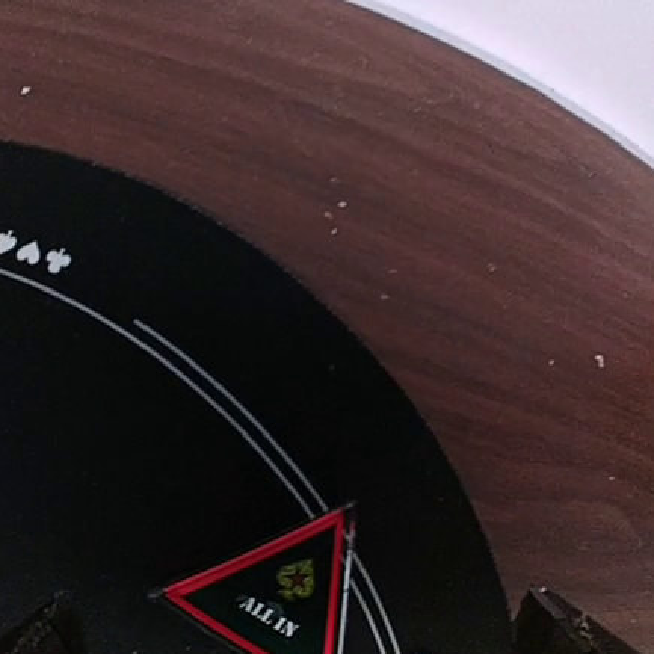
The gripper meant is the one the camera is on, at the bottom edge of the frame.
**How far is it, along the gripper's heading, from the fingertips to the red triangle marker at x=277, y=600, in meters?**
Roughly 0.040 m.

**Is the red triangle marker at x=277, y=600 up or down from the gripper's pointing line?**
Down.

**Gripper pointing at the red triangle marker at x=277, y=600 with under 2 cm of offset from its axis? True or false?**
false

